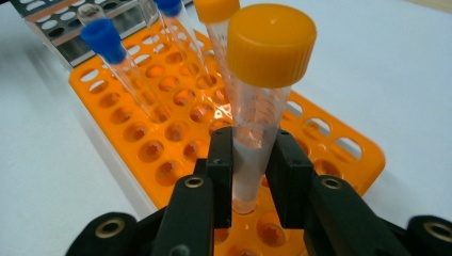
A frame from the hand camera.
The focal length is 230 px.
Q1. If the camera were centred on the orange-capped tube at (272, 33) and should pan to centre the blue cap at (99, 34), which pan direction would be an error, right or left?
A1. right

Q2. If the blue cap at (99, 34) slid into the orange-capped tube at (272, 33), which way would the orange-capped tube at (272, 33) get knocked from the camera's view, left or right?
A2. right

